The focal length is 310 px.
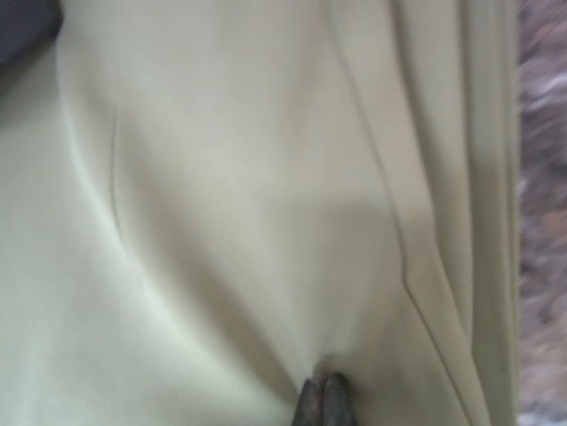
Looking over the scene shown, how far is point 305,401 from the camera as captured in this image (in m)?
0.079

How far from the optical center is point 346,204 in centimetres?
8.7

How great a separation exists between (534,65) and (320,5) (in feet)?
0.194

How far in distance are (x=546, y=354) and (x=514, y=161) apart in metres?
0.051

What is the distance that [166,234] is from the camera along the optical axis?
0.097 meters

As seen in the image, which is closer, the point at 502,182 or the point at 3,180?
the point at 502,182

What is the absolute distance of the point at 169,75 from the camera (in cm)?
9.5

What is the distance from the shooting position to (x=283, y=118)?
86 millimetres

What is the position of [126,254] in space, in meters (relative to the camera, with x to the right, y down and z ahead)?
(-0.046, 0.012, 0.100)

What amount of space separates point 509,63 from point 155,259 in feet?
0.368

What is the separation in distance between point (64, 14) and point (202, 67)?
0.051m

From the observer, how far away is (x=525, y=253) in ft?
0.252

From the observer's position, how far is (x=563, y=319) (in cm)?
7.4

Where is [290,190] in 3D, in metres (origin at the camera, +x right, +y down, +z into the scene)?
(0.003, -0.006, 0.089)

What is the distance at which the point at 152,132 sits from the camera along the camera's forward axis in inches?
3.85

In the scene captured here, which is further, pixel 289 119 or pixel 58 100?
pixel 58 100

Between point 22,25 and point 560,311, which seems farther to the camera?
point 22,25

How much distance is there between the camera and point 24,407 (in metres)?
0.114

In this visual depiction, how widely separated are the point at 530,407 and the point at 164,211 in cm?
11.8

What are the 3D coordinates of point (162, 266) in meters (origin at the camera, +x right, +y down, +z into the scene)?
(-0.035, 0.015, 0.097)
